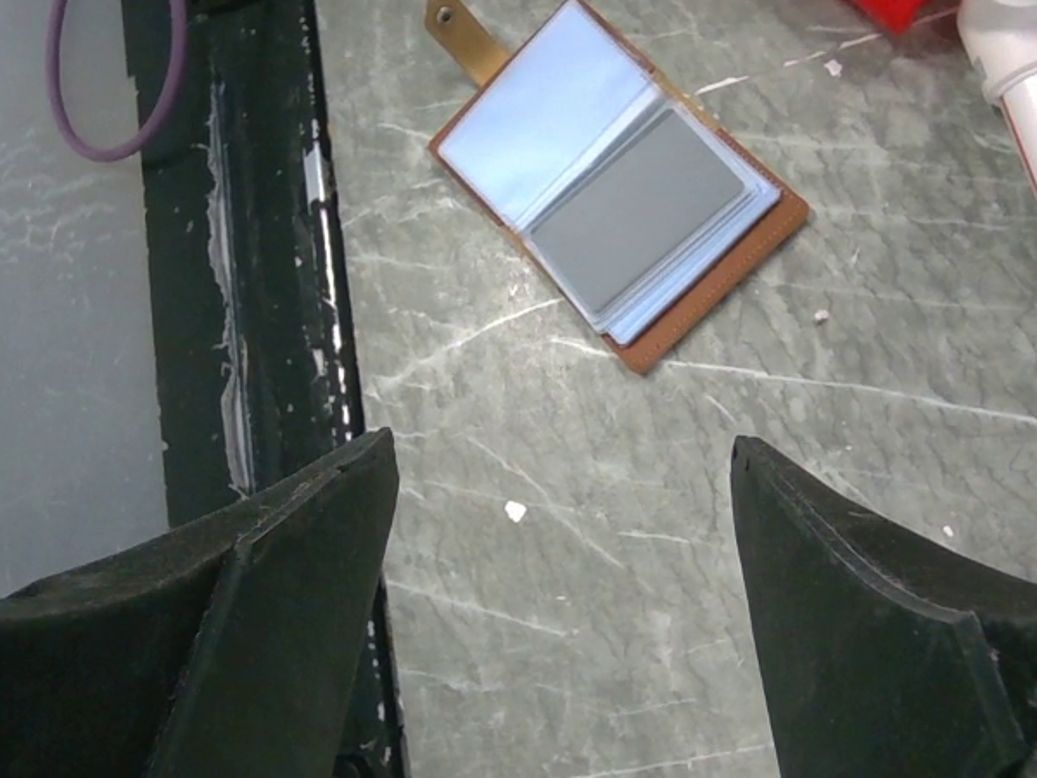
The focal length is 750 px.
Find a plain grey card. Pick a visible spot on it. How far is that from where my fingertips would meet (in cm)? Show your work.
Where the fingertips would meet: pixel (558, 454), depth ~ 14.9 cm
Plain grey card: pixel (657, 191), depth ~ 33.3 cm
Forward = object depth - fingertip depth = 33.3 - 14.9 = 18.4 cm
Right of the fingertips ~ 3.7 cm
Down from the fingertips ~ -9.3 cm
Straight-line distance = sqrt(forward**2 + right**2 + down**2) = sqrt(18.4**2 + 3.7**2 + (-9.3)**2) = 20.9 cm
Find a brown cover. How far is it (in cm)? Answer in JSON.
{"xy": [453, 26], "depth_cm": 36.1}
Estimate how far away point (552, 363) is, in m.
0.350
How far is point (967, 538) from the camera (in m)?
0.290
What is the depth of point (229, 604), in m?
0.082
